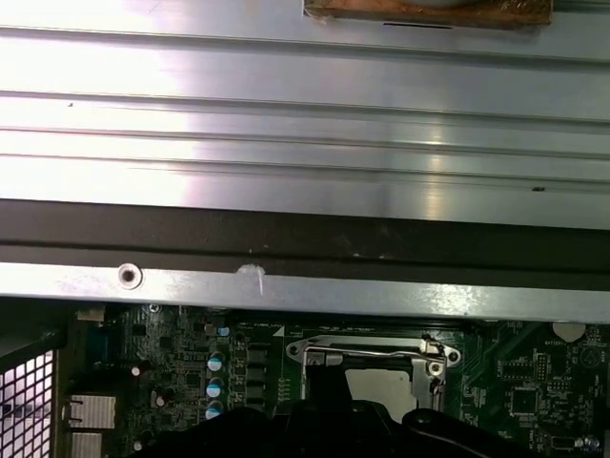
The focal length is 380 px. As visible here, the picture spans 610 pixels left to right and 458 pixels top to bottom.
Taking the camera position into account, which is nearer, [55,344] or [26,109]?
[55,344]

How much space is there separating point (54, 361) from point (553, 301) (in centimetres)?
20.7

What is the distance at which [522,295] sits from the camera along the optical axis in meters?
0.072

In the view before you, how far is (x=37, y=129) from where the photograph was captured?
239 mm

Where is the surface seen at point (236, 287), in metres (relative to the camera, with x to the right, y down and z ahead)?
(-0.012, 0.010, 0.071)

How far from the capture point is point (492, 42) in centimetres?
24.5

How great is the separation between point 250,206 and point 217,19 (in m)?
0.121

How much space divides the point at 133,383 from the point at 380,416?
0.164 m

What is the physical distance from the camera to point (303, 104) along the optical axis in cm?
24.6

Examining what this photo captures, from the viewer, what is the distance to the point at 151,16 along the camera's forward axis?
0.239m

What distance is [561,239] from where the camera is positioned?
0.234 ft

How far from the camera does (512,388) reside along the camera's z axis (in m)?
0.224

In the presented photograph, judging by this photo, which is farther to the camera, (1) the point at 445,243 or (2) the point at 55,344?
(2) the point at 55,344

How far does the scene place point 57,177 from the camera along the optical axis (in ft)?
0.785

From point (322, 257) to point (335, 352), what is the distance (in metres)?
0.160

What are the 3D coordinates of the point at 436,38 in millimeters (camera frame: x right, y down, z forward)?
(87, -126, 244)
